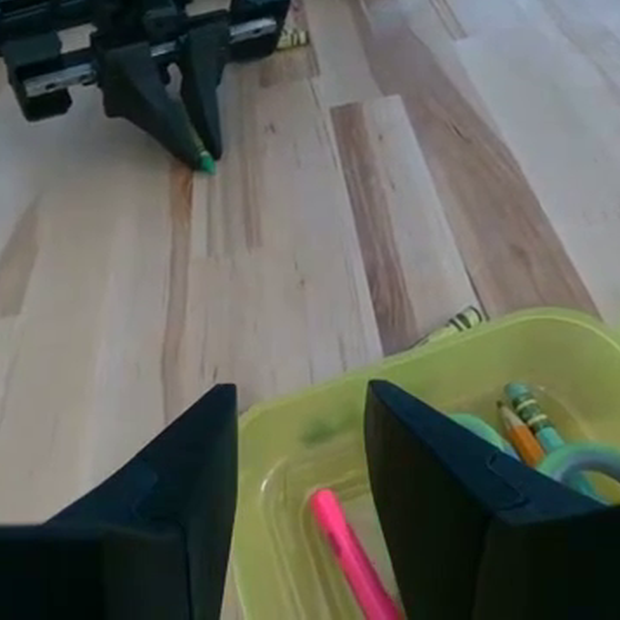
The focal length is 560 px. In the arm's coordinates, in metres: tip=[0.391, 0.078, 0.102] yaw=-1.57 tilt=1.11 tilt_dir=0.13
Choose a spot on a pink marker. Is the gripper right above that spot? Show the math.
Pink marker: at (348, 549)
Going straight down, the gripper lands at: (354, 563)
Offset right in the image ≈ -0.001 m
Offset up in the image ≈ 0.005 m
Image right, in the arm's axes = (cos(yaw), sin(yaw)) = (cos(-1.57), sin(-1.57)) = (0.001, -1.000)
Image up, in the arm's axes = (-sin(yaw), cos(yaw)) = (1.000, 0.001)
Move = offset right * image right + offset up * image up = -0.001 * (0.001, -1.000) + 0.005 * (1.000, 0.001) = (0.005, 0.001) m
Goal = tip + move = (0.391, 0.078) + (0.005, 0.001) = (0.396, 0.079) m
Length of the move = sqrt(0.005^2 + 0.001^2) = 0.005 m
Lined up (within 0.02 m)? 0.005 < 0.02, so yes
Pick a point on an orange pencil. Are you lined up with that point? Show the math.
Orange pencil: at (528, 447)
Going straight down, the gripper lands at: (354, 563)
Offset right in the image ≈ 0.063 m
Offset up in the image ≈ 0.033 m
Image right, in the arm's axes = (cos(yaw), sin(yaw)) = (cos(-1.57), sin(-1.57)) = (0.001, -1.000)
Image up, in the arm's axes = (-sin(yaw), cos(yaw)) = (1.000, 0.001)
Move = offset right * image right + offset up * image up = 0.063 * (0.001, -1.000) + 0.033 * (1.000, 0.001) = (0.033, -0.063) m
Goal = tip + move = (0.391, 0.078) + (0.033, -0.063) = (0.424, 0.015) m
Length of the move = sqrt(0.033^2 + (-0.063)^2) = 0.071 m
Lined up (within 0.02 m)? 0.071 >= 0.02, so no
